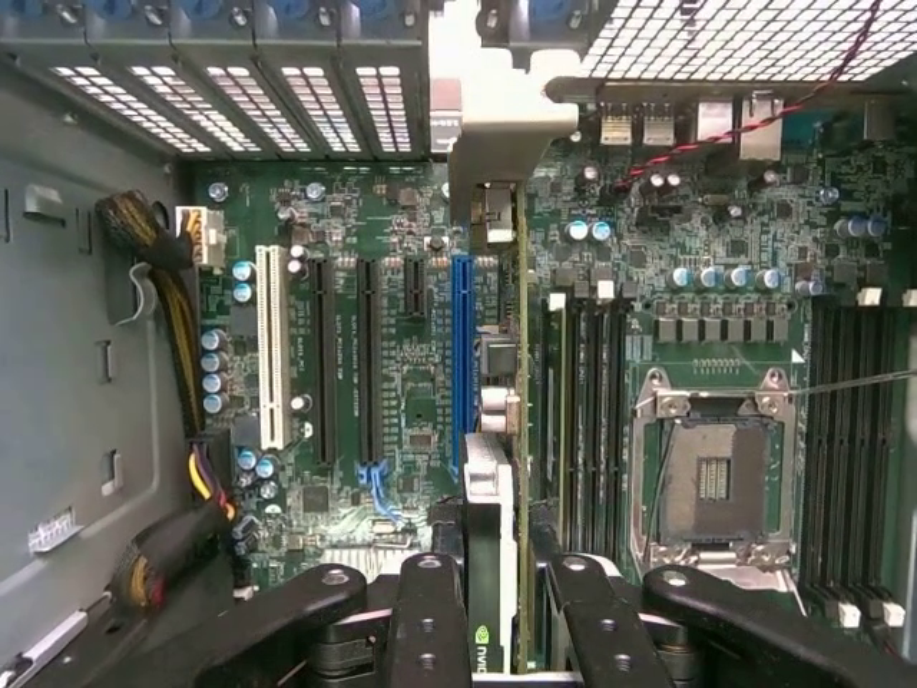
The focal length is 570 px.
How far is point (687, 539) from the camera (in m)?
0.258
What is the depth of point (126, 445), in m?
0.203
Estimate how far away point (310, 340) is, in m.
0.248
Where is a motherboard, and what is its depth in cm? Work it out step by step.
Location: (361, 333)
Edges: (202, 360), (900, 365)
Apparent size = √((900 - 202)² + (365 - 360)²) = 698 px
Actual size ≈ 31.3 cm
Distance from the camera = focal length · actual size / apparent size = 570 · 31.3 / 698 = 25.6 cm
